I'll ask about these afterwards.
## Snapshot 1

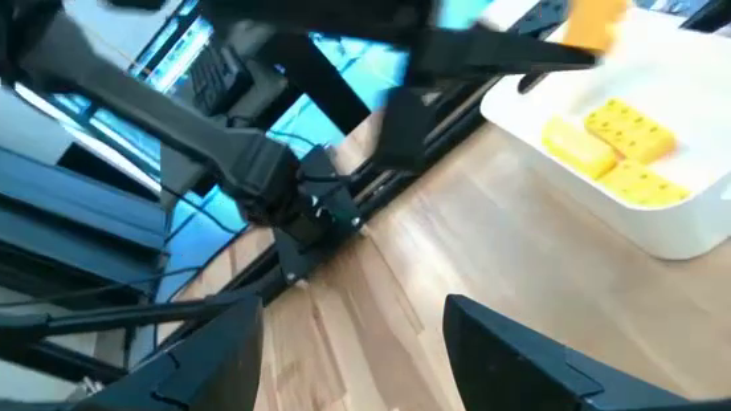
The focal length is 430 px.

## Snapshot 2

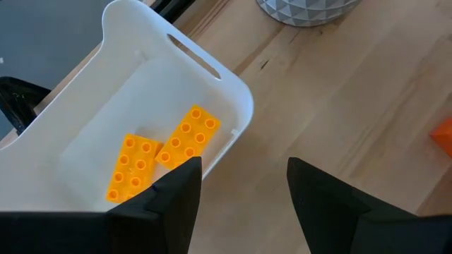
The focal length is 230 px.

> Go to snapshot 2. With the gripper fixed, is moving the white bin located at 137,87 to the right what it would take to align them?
Yes.
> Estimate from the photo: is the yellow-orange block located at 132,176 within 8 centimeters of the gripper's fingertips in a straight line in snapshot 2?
No.
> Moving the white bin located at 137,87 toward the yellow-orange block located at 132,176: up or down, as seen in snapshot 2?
down
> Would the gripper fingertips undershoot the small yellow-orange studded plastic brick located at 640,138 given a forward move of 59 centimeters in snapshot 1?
No.
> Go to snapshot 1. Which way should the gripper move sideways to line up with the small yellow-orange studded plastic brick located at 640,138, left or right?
right
